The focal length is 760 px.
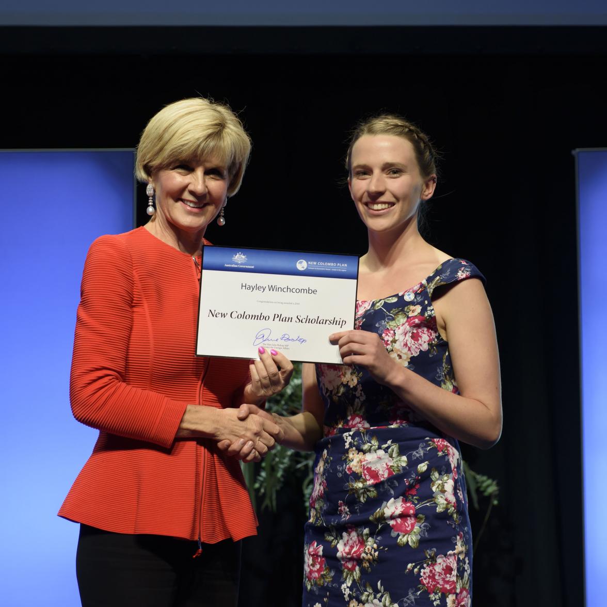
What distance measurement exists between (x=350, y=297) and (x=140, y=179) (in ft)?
1.95

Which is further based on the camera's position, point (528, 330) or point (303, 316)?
point (528, 330)

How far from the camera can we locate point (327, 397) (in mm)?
1813

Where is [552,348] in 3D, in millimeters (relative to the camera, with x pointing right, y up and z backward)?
(1313, -239, -4027)

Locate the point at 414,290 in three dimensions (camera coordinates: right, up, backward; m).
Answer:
(0.25, 0.03, -1.74)

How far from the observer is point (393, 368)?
1595 mm

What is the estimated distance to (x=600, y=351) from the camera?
12.1 ft

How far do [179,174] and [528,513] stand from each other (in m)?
2.99

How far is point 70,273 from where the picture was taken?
11.9 feet

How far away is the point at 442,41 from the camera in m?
3.95

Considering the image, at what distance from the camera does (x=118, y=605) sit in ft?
5.08

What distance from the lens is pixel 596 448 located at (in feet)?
12.1

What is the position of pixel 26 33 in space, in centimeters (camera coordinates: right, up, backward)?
(-142, 138, -390)

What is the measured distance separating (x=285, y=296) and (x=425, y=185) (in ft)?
1.67

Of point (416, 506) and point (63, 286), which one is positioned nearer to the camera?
point (416, 506)

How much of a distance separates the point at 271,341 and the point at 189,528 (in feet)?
1.39

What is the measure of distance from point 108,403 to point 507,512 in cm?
297

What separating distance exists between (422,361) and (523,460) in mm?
2534

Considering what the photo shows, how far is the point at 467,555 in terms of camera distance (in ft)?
5.47

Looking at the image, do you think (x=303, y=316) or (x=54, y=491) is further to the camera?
(x=54, y=491)

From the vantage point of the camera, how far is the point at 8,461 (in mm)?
3523
